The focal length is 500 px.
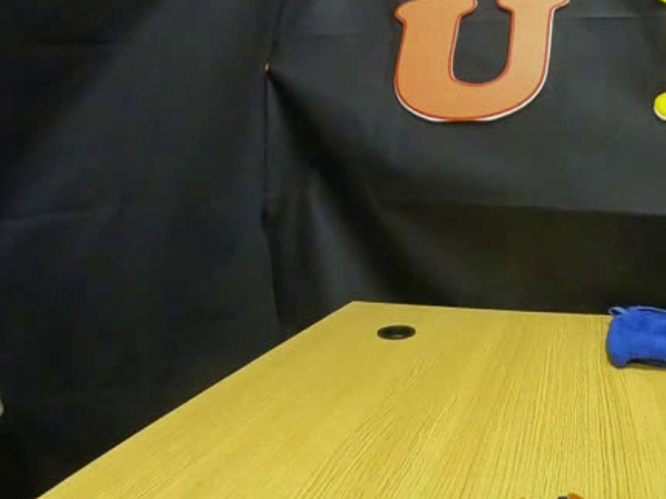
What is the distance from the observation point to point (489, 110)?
0.730 m

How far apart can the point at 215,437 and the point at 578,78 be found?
2.334ft

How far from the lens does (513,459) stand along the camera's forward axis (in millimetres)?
325

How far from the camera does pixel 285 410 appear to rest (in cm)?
45.9

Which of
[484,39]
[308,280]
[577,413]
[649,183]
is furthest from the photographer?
[308,280]

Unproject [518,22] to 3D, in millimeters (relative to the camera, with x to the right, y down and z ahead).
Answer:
(259, -435, 702)

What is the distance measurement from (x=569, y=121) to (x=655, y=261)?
275 mm

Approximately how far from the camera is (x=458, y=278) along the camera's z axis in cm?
77.4

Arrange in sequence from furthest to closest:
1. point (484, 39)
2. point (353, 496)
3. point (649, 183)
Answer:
1. point (484, 39)
2. point (649, 183)
3. point (353, 496)

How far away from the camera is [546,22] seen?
67.6 centimetres

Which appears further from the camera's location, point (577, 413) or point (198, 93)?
point (198, 93)

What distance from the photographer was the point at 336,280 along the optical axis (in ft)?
3.013

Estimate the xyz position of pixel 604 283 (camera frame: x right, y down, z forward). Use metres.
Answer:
(0.391, 0.053, 0.635)

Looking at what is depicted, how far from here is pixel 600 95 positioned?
626mm

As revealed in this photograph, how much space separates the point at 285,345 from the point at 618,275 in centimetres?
48.9

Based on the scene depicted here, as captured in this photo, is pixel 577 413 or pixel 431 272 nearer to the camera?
pixel 577 413

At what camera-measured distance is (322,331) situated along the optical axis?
2.306ft

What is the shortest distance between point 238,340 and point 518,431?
0.618m

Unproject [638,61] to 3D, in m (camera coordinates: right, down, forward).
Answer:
(0.415, -0.341, 0.587)

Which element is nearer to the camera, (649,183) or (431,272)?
(649,183)

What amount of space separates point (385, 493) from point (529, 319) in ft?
1.486

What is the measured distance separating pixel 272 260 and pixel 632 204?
64.2 centimetres

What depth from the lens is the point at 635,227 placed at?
597 mm
